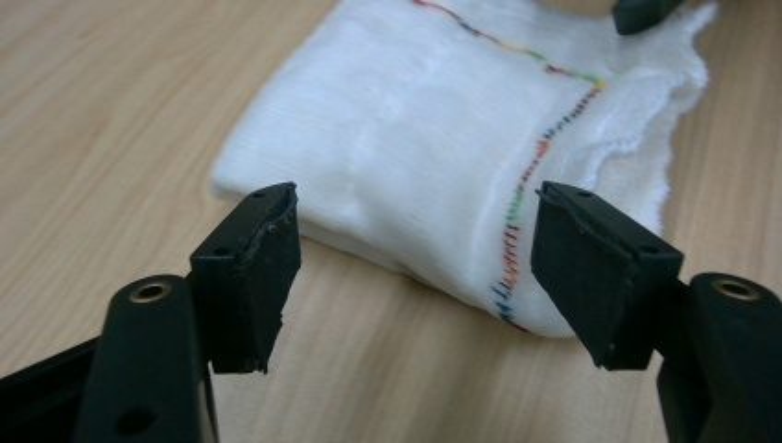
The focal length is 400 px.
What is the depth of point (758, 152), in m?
0.15
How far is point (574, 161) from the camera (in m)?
0.11
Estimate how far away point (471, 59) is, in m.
0.15
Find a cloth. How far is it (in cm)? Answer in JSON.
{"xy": [449, 102], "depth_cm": 13.0}
